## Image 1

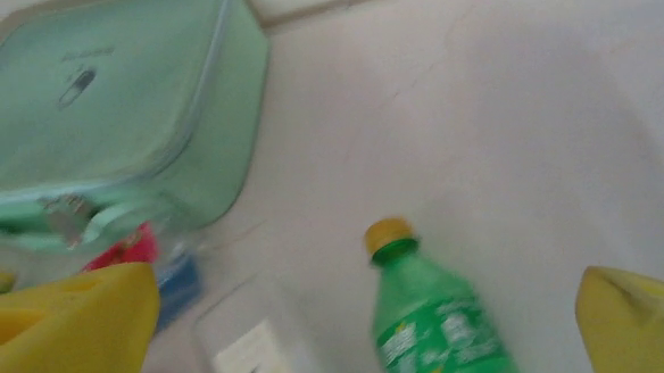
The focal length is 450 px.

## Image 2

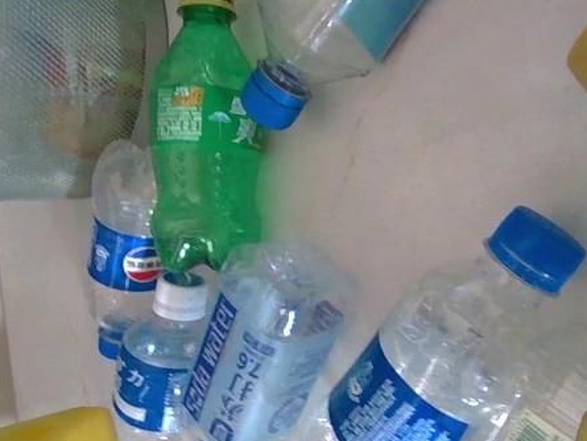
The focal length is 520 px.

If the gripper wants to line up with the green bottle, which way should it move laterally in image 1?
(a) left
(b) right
b
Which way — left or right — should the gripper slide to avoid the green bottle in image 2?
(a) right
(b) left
a
